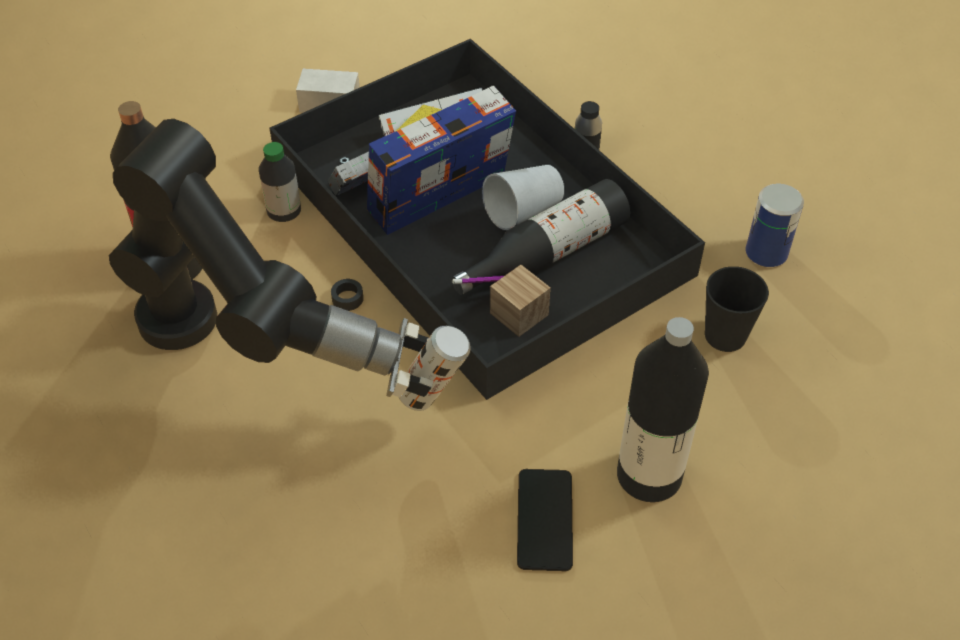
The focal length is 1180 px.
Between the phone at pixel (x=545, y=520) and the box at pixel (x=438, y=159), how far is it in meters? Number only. 0.58
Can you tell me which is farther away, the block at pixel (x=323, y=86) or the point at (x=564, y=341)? block at pixel (x=323, y=86)
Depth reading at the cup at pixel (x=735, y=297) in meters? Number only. 1.71
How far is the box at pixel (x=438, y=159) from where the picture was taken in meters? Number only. 1.77
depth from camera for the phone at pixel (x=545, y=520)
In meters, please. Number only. 1.53
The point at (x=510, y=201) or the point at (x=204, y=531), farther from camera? point at (x=510, y=201)
